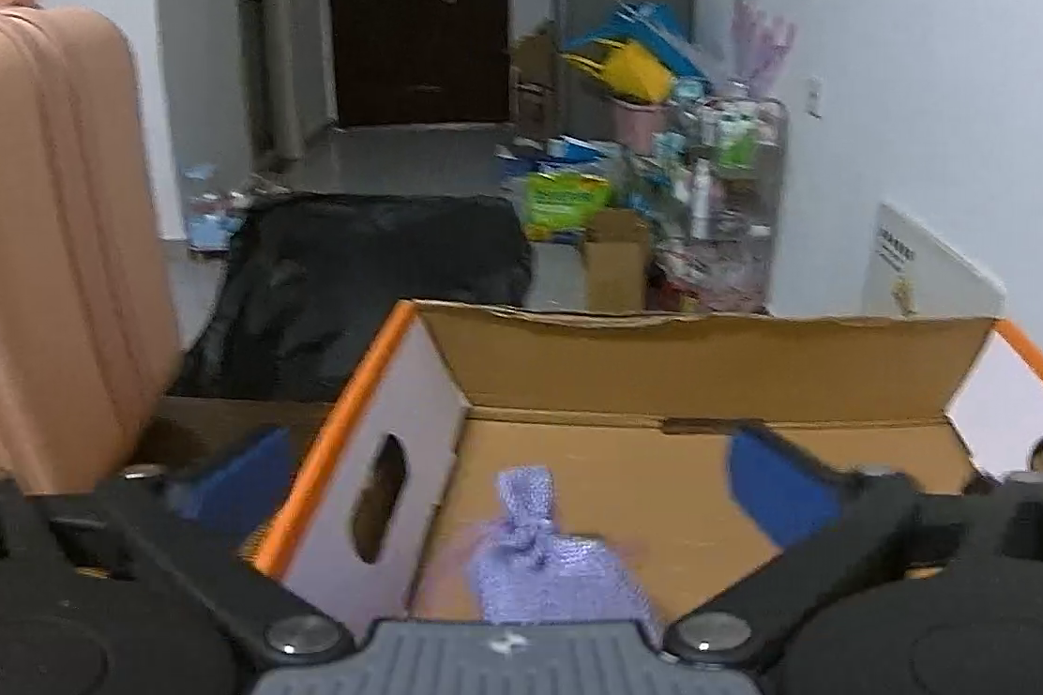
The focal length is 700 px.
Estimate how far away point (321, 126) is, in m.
4.374
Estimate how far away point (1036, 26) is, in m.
0.725
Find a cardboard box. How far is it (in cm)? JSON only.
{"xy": [616, 243], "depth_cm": 199.9}
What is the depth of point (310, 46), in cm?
400.1
